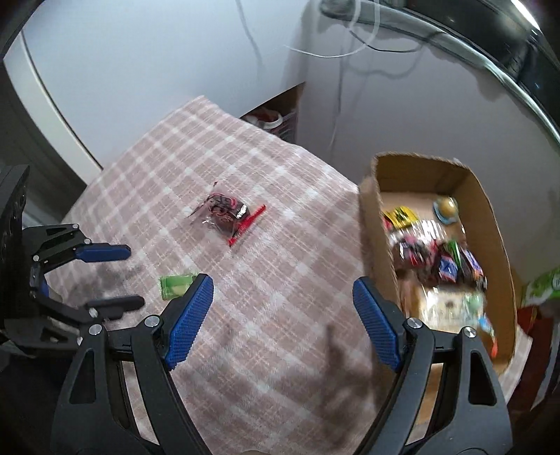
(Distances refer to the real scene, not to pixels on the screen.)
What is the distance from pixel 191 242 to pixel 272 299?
107 millimetres

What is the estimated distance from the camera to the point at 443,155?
0.446 meters

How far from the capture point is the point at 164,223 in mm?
232

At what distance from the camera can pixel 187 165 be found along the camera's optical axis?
270mm

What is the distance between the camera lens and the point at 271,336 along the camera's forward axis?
18.0 cm

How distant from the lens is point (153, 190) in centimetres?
25.4

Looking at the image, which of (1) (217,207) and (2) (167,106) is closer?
(1) (217,207)

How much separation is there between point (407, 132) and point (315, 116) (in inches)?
13.10

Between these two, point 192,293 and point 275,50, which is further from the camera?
point 275,50

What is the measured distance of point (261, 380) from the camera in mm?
159

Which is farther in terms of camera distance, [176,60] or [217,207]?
[176,60]

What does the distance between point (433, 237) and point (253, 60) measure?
0.506 meters

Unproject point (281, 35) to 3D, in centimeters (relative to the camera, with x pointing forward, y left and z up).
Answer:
(39.3, 0.0, 46.8)

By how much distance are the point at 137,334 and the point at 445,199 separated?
0.319m

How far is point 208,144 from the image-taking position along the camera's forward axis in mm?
287

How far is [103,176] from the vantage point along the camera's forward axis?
27.2 cm

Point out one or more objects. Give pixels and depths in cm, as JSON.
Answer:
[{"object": "open cardboard box", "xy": [378, 217], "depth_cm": 17.2}]

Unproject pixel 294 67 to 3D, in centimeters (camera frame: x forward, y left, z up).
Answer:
(51.8, -3.7, 45.0)
